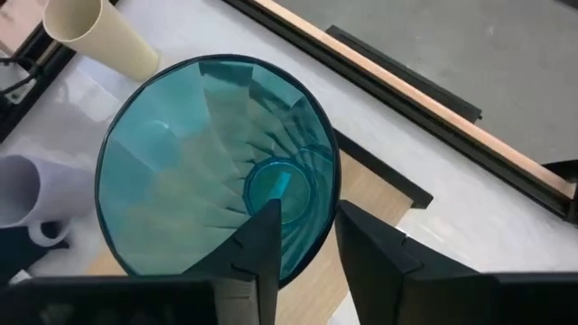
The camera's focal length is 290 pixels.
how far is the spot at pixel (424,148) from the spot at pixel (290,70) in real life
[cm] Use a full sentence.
The spot at pixel (290,70) and the spot at pixel (424,148) sit about 22.1 centimeters from each other.

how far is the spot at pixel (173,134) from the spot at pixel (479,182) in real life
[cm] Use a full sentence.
The spot at pixel (479,182) and the spot at pixel (173,134) sit about 39.2 centimeters from each other.

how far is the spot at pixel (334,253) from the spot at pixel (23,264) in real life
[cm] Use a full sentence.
The spot at pixel (23,264) and the spot at pixel (334,253) sit about 47.0 centimeters from each other.

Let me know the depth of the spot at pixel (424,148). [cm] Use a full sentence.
The camera sees the spot at pixel (424,148) at a depth of 39.5 centimeters.

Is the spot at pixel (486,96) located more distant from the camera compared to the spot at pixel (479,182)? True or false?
true

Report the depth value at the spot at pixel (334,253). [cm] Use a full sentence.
The depth of the spot at pixel (334,253) is 25.0 centimeters.

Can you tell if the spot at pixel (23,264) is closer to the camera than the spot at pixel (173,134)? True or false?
false

